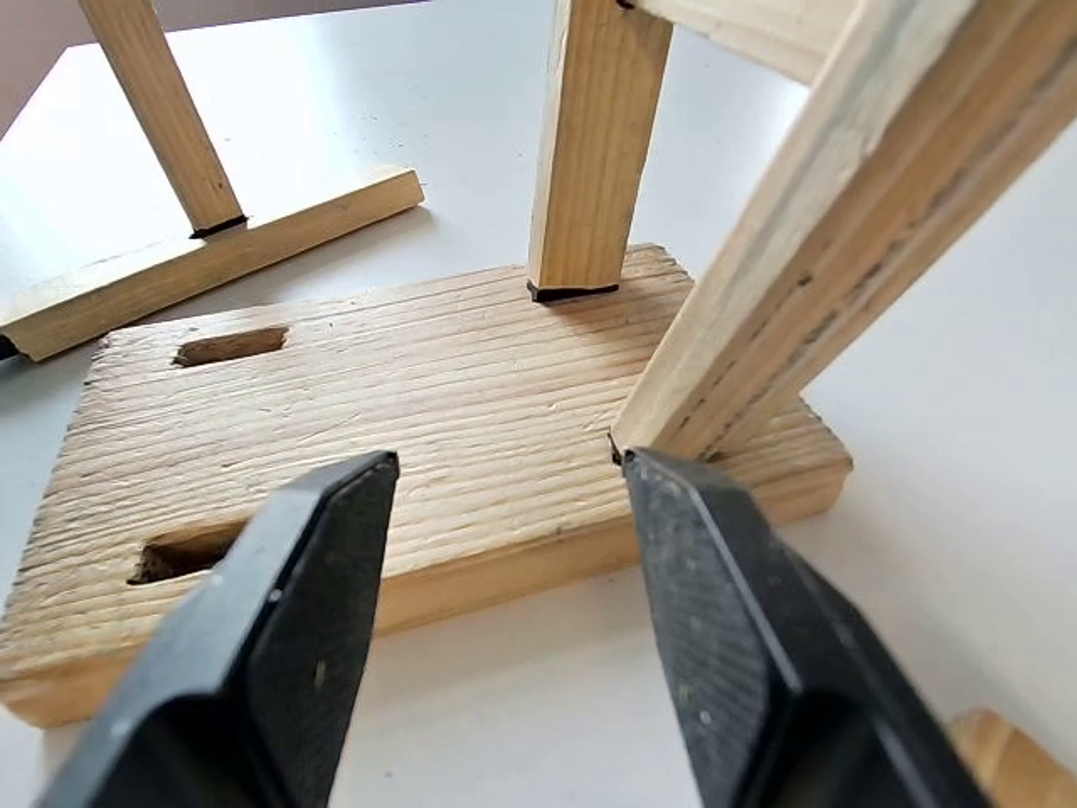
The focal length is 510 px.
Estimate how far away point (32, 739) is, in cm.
12.1
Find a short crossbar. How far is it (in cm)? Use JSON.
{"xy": [160, 101], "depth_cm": 21.3}
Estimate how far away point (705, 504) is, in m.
0.071
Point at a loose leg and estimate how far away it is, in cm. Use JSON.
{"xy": [221, 260], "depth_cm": 24.7}
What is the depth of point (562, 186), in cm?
17.3
